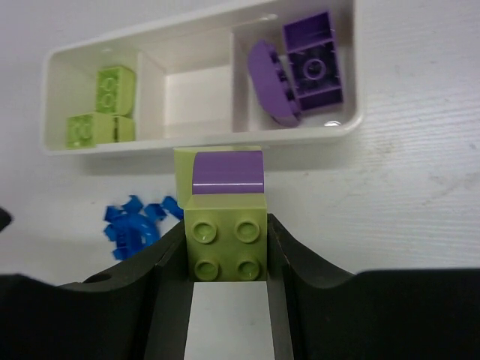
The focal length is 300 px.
where is the yellow-green brick at (226,224) relative to the white tray at (196,100) in camera left/right, up/down, forward/back terms? Round it.

0.04 m to the right, then 0.09 m down, then 0.16 m back

Does the yellow-green brick at (226,224) have a width below 0.05 m? True or false?

true

